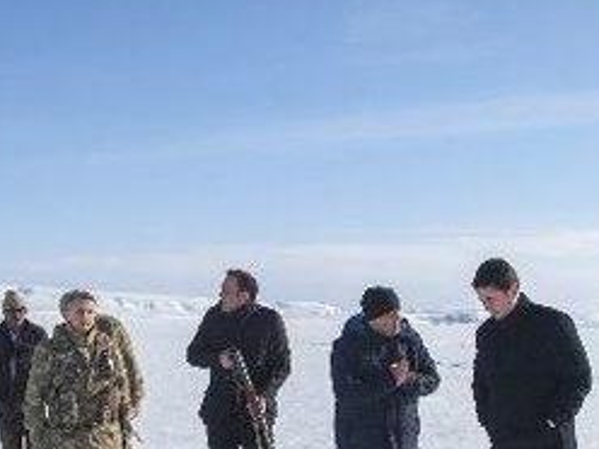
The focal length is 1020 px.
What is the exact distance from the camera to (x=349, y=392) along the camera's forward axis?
6145 mm

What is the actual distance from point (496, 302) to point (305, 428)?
11.1m

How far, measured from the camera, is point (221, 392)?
686 cm

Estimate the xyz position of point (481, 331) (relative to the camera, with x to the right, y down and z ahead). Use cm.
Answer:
(107, 63, 594)

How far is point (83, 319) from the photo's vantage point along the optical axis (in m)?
7.14

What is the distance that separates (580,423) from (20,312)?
10763mm

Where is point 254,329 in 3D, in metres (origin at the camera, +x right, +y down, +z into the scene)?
(-0.30, 0.72, 6.89)

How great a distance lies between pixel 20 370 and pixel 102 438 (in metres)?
2.67

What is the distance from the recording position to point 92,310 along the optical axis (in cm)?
722

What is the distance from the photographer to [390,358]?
6.15 m

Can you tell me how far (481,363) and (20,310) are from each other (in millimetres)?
5205

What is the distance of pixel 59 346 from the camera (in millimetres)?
7139

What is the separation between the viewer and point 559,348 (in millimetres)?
5316

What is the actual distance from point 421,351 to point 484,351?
0.83 metres

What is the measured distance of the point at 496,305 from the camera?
5.55 meters

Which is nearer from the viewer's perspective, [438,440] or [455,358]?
[438,440]

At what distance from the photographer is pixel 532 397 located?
17.6ft

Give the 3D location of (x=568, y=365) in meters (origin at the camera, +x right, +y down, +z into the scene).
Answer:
(1.41, 0.74, 5.29)

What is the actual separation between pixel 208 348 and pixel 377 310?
1.41m
